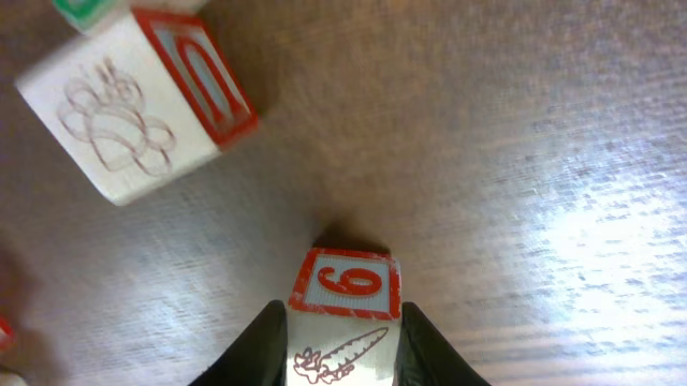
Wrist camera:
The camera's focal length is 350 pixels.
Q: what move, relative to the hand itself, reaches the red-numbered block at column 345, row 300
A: Right by 0.1 cm / up by 0.8 cm / back by 0.2 cm
